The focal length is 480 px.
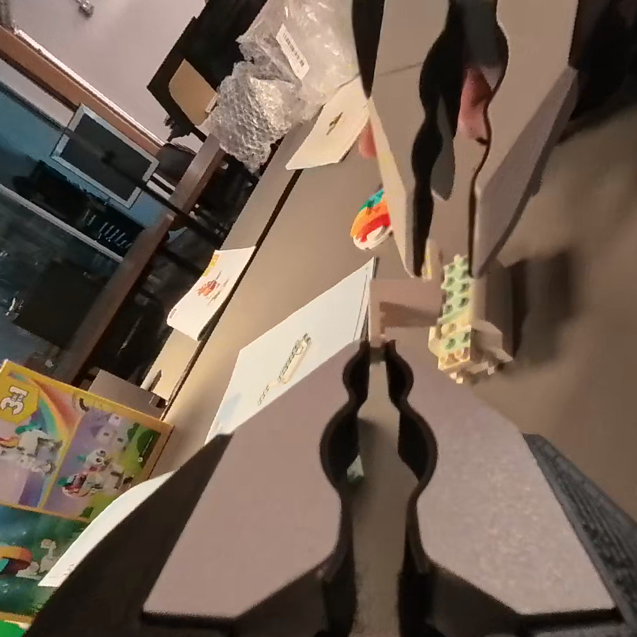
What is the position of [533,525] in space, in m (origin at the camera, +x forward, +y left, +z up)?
(0.068, -0.035, -0.034)

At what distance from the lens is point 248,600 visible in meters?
0.06

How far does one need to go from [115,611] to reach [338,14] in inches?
24.37

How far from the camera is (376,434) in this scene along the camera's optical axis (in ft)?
0.76

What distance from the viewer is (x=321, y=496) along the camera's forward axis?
3.07 inches

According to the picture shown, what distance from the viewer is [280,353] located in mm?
372

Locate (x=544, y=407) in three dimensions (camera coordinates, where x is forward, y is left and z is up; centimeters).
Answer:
(16.2, -8.4, -3.4)

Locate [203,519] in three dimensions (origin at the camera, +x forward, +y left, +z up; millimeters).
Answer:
(76, 18, -33)

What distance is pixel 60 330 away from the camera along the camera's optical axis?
3.11 metres

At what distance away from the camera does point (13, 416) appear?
41.6 centimetres

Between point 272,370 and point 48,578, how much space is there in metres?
0.19

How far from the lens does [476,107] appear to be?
0.22m

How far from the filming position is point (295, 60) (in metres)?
0.63

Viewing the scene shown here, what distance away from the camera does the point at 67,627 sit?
0.06m
